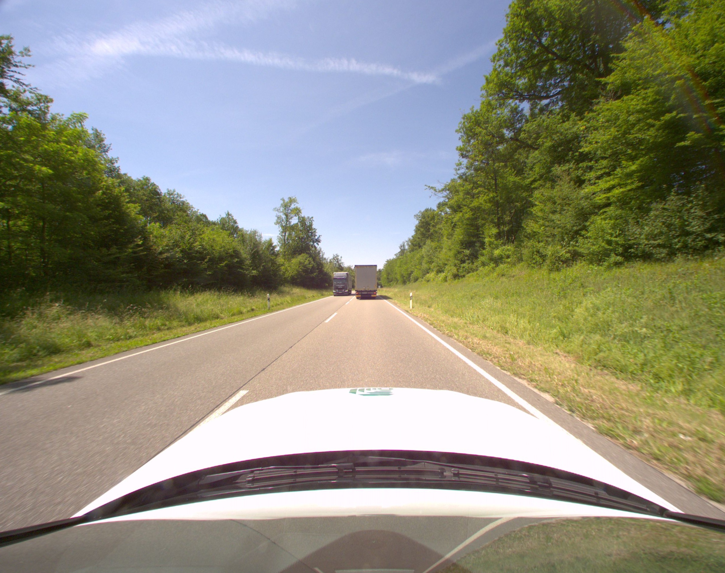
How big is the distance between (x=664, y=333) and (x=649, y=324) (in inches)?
66.3

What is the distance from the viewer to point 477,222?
101 ft

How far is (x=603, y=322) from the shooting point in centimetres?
680

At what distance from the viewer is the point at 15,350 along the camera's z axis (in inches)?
255

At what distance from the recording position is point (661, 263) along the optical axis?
901cm

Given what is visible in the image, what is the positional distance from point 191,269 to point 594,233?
24287mm

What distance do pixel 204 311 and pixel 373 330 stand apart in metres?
9.76

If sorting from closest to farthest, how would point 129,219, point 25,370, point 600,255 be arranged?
point 25,370 → point 600,255 → point 129,219

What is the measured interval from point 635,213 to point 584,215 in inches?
189

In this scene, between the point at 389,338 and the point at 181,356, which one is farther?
the point at 389,338

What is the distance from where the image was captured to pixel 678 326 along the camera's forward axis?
18.3ft

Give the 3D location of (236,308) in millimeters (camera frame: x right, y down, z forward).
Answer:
(-8200, 1442, 16930)

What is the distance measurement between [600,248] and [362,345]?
36.8ft

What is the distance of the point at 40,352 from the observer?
6.80m

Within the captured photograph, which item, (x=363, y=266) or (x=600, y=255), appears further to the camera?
(x=363, y=266)

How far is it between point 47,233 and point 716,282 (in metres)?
25.3

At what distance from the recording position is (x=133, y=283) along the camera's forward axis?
50.6ft

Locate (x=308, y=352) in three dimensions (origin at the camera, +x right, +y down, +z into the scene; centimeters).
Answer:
(-141, 157, 644)

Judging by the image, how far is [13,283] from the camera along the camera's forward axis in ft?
36.8

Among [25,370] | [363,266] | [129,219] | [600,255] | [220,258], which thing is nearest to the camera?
[25,370]

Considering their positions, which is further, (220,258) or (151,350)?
(220,258)

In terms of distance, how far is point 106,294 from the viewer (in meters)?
13.1

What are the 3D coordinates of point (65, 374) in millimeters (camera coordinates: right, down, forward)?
(-5650, 1653, 5068)
